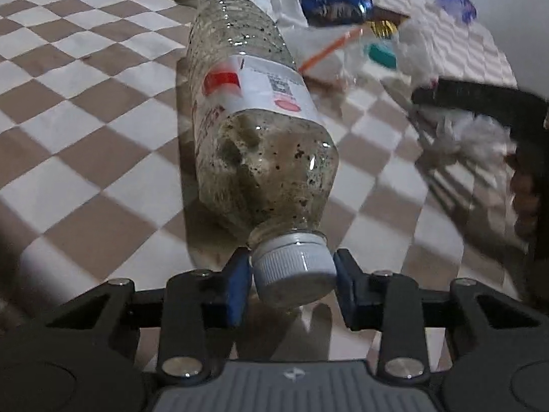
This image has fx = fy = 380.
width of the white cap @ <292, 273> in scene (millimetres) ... 26
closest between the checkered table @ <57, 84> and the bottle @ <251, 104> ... bottle
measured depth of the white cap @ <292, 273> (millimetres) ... 115
